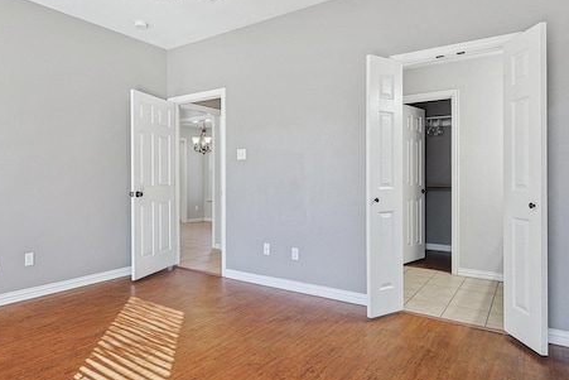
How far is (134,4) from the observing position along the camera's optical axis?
3576 millimetres

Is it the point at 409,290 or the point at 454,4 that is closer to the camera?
the point at 454,4

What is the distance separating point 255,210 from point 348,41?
195cm

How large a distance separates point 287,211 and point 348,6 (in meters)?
2.05

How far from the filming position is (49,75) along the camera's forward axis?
11.8ft

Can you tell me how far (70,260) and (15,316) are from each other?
0.85m

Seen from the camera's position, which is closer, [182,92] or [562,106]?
[562,106]

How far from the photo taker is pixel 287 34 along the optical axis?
3964 mm

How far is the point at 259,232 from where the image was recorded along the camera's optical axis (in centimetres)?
421

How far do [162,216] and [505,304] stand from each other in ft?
11.5

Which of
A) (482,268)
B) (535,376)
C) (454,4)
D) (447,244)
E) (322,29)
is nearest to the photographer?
(535,376)

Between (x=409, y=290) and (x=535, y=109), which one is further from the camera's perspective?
(x=409, y=290)

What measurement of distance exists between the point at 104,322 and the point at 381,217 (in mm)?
2422

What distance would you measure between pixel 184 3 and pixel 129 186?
7.05 feet

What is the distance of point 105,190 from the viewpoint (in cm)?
416

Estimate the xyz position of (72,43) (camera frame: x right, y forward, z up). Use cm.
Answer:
(-223, 380, 154)

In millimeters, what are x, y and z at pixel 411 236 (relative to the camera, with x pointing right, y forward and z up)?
(1690, 5397, -625)

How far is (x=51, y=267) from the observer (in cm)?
366

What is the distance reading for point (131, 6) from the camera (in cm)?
363

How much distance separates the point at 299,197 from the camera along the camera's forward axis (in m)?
3.94

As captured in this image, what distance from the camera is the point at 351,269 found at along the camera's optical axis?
3.66 meters

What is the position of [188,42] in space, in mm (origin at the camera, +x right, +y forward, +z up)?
(-1198, 4627, 1831)

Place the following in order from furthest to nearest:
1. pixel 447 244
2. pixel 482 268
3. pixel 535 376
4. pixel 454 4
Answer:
pixel 447 244 > pixel 482 268 > pixel 454 4 > pixel 535 376
